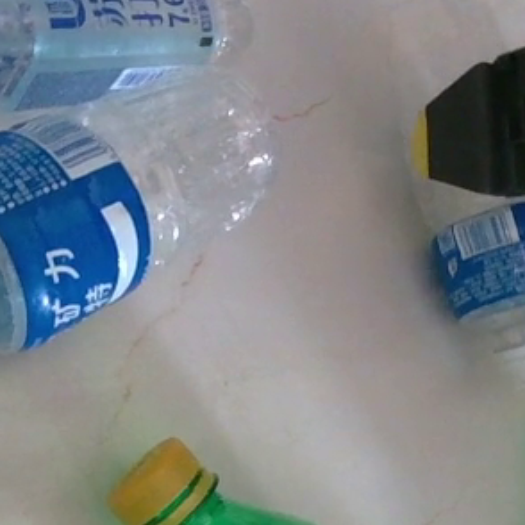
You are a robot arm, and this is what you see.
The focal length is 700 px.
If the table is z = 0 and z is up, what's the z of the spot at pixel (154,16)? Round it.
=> 2 in
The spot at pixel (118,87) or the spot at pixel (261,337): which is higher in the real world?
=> The spot at pixel (118,87)
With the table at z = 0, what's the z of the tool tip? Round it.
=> 6 in
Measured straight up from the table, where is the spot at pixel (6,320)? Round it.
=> 2 in
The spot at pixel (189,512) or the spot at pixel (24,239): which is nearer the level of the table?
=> The spot at pixel (189,512)
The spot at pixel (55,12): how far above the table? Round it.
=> 2 in
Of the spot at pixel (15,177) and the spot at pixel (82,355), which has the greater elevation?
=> The spot at pixel (15,177)
